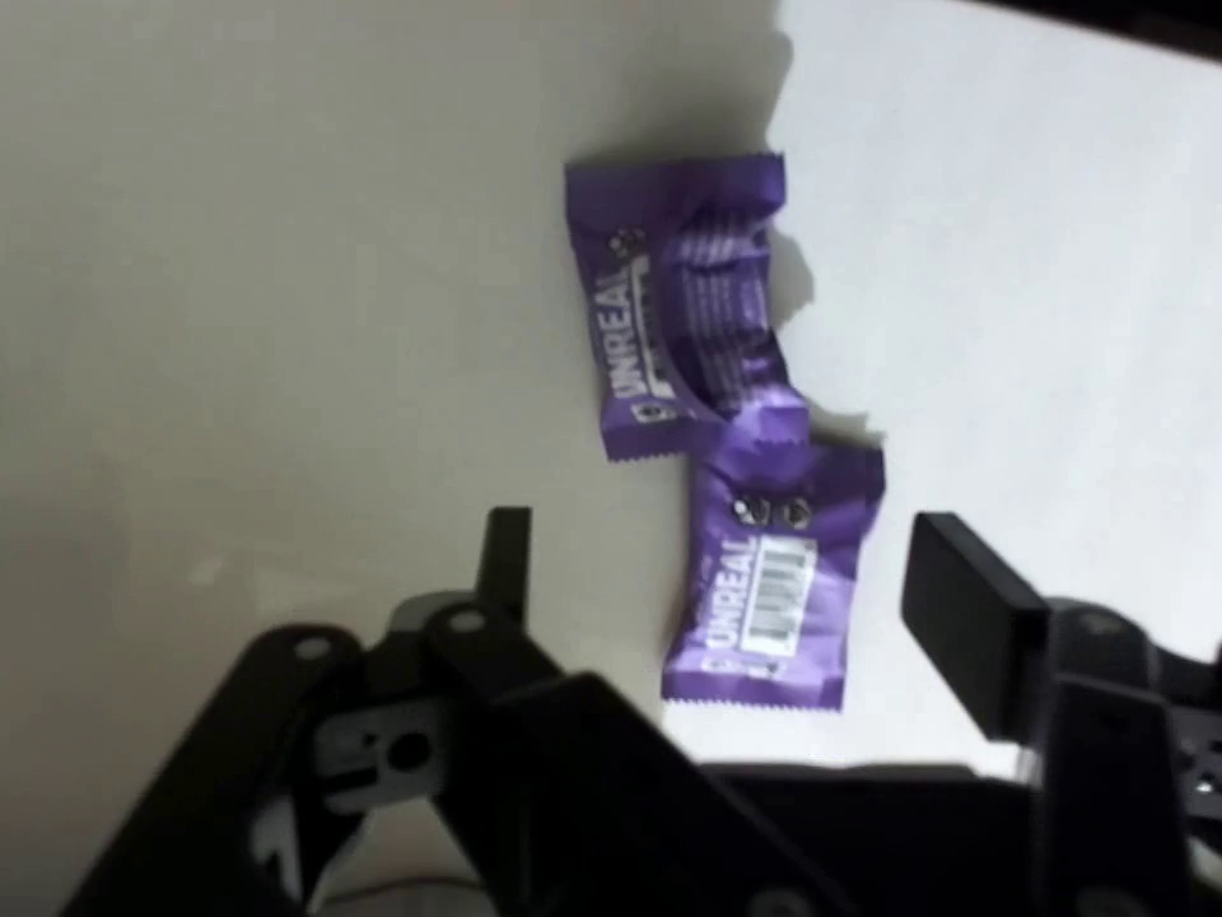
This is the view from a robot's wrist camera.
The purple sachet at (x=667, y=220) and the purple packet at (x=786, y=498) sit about 71 millimetres from each other.
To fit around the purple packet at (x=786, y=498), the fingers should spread 40 millimetres.
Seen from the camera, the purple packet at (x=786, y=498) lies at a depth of 221 millimetres.
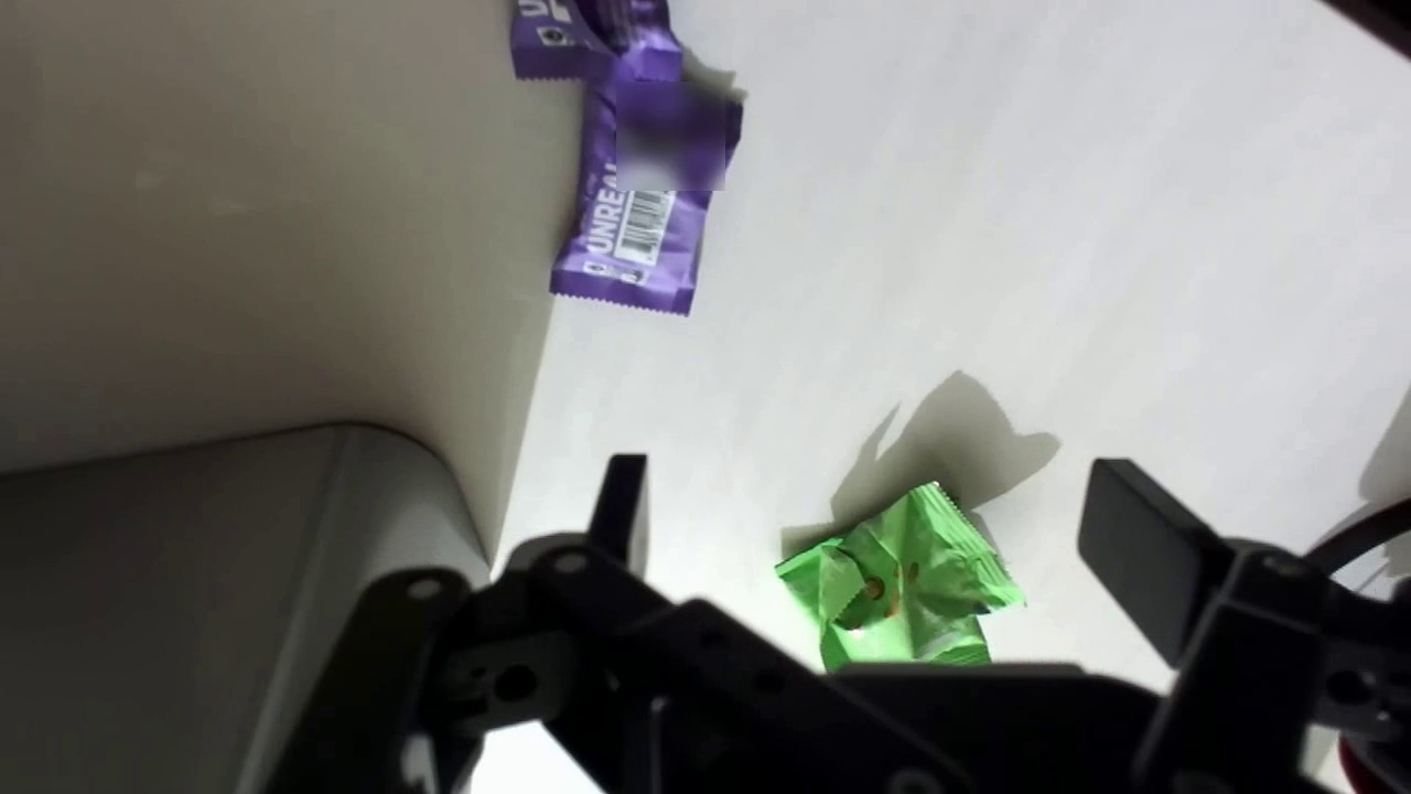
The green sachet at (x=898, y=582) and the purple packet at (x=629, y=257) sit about 176 millimetres from each other.
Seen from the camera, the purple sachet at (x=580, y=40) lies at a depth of 219 millimetres.
